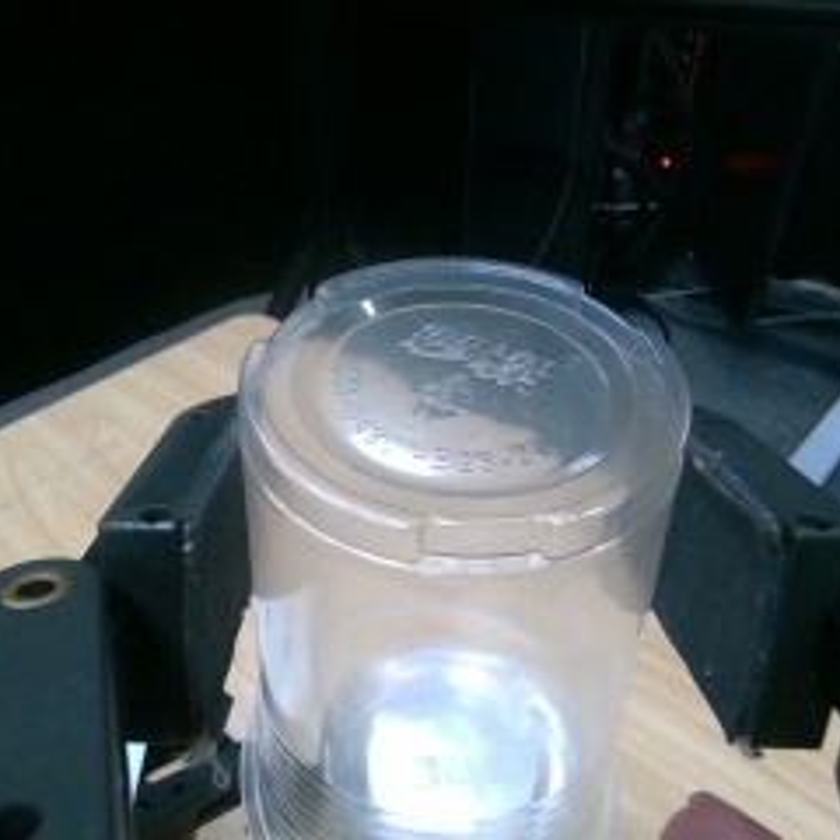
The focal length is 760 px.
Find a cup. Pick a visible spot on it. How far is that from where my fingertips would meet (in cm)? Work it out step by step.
Where the fingertips would meet: at (429, 478), depth ~ 11.2 cm
Cup: at (467, 411), depth ~ 8.5 cm
Ahead = object depth - fingertip depth = 8.5 - 11.2 = -2.7 cm
Right of the fingertips ~ 0.2 cm
Down from the fingertips ~ -0.9 cm
Distance = sqrt(ahead**2 + right**2 + down**2) = sqrt((-2.7)**2 + 0.2**2 + (-0.9)**2) = 2.9 cm
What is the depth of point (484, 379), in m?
0.088
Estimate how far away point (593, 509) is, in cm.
7.5
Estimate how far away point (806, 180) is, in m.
1.857
